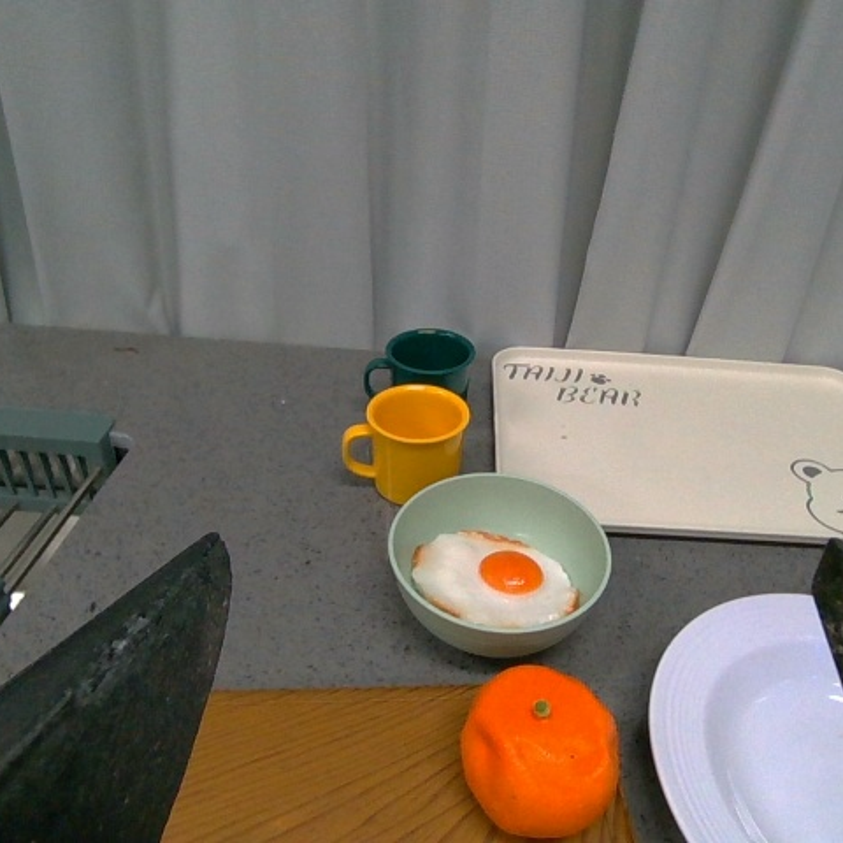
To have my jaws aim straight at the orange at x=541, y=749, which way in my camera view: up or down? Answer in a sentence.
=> For the fingers to point right at the orange at x=541, y=749, the wrist-cam view says move down.
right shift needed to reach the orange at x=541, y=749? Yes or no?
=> Yes
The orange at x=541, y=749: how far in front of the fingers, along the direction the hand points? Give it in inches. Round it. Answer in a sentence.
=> Along the tool axis, the orange at x=541, y=749 sits beyond the tool tip by 4 inches.
